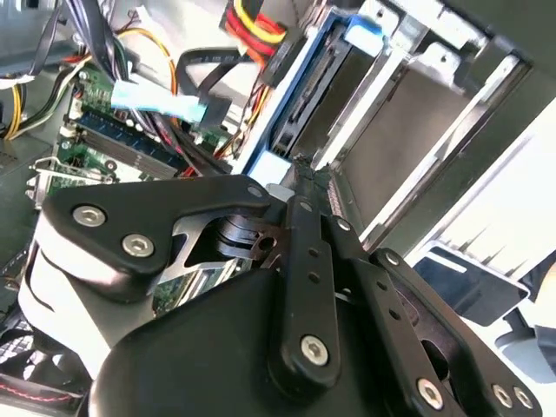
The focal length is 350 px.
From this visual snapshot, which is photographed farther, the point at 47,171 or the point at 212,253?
the point at 47,171

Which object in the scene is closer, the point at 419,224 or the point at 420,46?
the point at 420,46

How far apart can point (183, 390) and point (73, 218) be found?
0.136ft

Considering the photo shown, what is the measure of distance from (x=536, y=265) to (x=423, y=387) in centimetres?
46.5

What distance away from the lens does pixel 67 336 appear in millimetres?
74

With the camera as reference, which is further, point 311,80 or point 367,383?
point 311,80

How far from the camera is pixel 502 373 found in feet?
0.279

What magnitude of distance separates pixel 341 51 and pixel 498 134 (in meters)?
0.081

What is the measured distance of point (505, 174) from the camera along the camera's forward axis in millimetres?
356

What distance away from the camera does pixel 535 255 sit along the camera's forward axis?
410 mm

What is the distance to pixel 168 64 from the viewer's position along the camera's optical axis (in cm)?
30.3

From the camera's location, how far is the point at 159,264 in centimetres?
7.1

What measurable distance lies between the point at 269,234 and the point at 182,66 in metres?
0.098

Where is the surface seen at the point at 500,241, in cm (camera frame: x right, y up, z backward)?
(26.2, -4.0, -39.8)

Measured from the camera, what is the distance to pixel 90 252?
0.217 feet

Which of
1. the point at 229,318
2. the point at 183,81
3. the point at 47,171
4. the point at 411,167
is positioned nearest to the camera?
the point at 229,318

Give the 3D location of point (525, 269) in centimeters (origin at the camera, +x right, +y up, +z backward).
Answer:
(30.7, -7.7, -42.0)

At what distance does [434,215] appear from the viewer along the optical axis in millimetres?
177

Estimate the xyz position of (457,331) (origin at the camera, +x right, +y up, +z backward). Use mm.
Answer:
(50, -34, -94)

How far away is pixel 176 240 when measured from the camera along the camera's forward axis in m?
0.097

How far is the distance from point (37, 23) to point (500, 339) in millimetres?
806

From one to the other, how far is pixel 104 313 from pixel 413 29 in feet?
0.537

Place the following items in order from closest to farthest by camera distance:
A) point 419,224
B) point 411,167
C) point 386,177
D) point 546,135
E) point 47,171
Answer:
point 419,224 < point 411,167 < point 386,177 < point 47,171 < point 546,135
